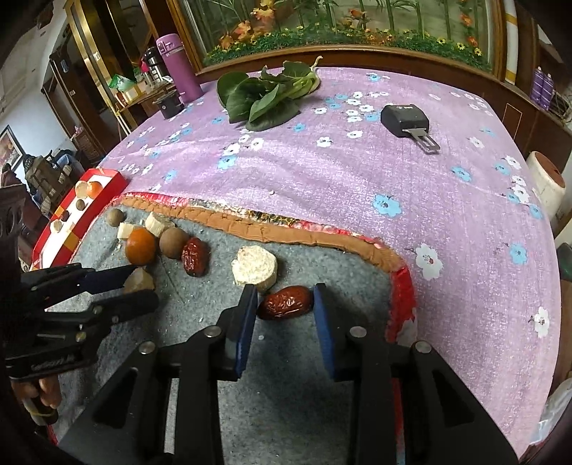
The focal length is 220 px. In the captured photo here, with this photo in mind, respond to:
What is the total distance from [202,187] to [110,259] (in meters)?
0.135

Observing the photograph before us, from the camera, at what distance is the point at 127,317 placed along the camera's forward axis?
0.111 meters

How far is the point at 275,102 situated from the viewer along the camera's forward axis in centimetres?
24.5

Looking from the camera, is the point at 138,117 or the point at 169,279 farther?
the point at 138,117

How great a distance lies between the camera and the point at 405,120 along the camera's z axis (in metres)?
0.189

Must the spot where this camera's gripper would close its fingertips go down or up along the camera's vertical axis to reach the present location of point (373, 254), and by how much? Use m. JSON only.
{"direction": "up", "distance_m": 0.025}

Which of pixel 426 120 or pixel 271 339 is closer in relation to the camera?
pixel 271 339

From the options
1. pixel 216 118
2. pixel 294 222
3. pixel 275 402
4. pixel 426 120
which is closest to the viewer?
pixel 275 402

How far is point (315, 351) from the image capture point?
10.7 centimetres

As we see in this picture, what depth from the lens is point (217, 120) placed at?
33.2 centimetres

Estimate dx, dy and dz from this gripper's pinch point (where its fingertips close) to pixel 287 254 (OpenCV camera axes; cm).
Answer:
(0.1, -2.5, 1.3)

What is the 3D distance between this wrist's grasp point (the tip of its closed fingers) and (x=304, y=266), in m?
0.022

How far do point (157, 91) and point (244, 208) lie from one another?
1.630 m

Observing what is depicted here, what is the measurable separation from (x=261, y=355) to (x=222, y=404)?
0.041 metres

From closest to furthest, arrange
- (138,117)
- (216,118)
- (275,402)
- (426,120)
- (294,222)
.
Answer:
(275,402), (294,222), (426,120), (216,118), (138,117)

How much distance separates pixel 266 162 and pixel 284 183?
3.9cm

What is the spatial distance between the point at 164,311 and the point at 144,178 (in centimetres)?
23.2

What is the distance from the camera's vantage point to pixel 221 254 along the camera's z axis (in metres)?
0.158

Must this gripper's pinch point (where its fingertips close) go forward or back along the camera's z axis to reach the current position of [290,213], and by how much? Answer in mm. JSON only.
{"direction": "forward", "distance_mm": 37}

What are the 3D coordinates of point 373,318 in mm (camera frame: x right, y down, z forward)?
(48, 44, 105)

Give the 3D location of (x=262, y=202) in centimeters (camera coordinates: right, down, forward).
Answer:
(-1.8, -2.7, 18.2)

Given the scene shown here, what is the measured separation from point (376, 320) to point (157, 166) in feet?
1.121

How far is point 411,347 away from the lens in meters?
0.065

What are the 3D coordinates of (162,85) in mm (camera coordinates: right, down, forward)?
(-906, -1122, 1167)

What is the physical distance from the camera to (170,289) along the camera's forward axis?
151mm

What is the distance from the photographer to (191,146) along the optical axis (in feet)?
0.935

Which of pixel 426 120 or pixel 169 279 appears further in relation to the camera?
pixel 426 120
